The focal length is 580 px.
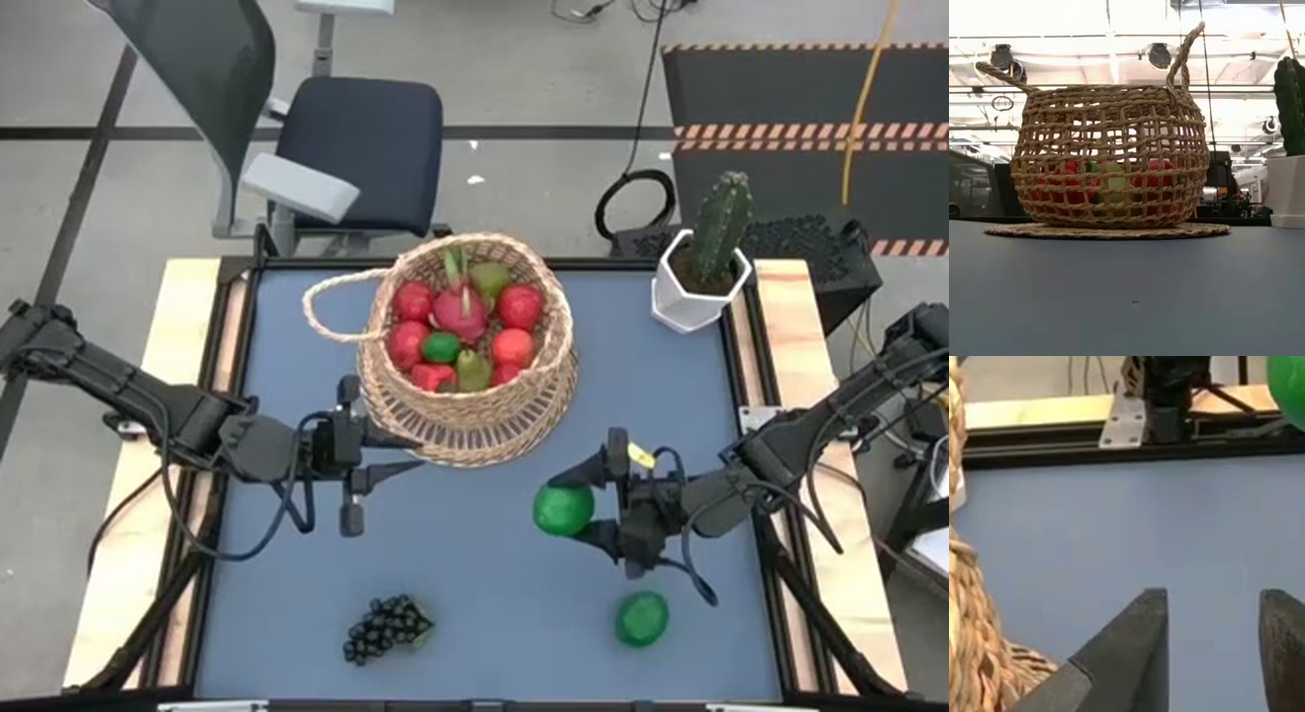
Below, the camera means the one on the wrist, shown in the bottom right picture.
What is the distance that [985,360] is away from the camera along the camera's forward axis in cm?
329.8

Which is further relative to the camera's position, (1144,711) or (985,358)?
(985,358)

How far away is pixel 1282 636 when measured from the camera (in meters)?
0.090

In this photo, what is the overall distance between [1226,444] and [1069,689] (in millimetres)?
605

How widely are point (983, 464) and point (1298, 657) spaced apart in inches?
26.34

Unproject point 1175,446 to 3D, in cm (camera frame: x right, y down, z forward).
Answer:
(5.6, -10.1, 66.3)

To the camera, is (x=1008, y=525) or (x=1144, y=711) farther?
(x=1008, y=525)

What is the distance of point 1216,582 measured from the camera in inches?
19.93

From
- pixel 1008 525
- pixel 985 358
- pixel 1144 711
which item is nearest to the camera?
pixel 1144 711

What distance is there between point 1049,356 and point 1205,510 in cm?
280.1

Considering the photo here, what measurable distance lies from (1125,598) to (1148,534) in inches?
3.46

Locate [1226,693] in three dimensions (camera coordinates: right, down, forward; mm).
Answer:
(73, 115, 416)

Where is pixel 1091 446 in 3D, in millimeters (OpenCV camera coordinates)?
(-41, -104, 688)

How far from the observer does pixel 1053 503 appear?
63.8 centimetres

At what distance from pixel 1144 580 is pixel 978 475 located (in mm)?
289

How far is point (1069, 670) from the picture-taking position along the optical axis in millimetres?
75

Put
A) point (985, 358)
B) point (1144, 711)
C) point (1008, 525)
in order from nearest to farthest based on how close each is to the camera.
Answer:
point (1144, 711)
point (1008, 525)
point (985, 358)

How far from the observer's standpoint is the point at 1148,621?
0.299 feet

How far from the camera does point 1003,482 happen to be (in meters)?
0.685

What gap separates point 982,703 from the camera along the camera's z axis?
0.276 meters

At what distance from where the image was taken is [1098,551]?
0.562 m

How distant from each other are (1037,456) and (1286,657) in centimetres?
63.2
